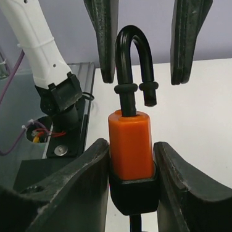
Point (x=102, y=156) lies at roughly 11 centimetres from the camera.
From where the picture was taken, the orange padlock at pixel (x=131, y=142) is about 11 centimetres away.
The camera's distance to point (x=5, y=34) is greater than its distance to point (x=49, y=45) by 29 centimetres.
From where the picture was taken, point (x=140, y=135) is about 11 centimetres away.
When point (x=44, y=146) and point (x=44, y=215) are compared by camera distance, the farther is point (x=44, y=146).
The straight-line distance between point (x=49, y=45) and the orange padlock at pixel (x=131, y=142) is 41 centimetres.
